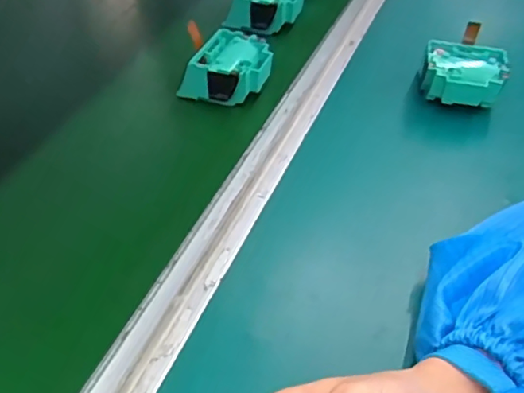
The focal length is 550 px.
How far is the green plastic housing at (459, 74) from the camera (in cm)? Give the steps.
Edge pixels: (419, 75), (508, 75)
True size ≈ 8.4 cm
Apparent size = 508 - 419 = 89 px
Distance = focal length * true size / apparent size = 550 * 8.4 / 89 = 51.9 cm
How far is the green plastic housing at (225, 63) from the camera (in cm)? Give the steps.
Edge pixels: (185, 69), (271, 68)
True size ≈ 8.3 cm
Apparent size = sqrt((271 - 185)^2 + (69 - 68)^2) = 86 px
Distance = focal length * true size / apparent size = 550 * 8.3 / 86 = 53.1 cm
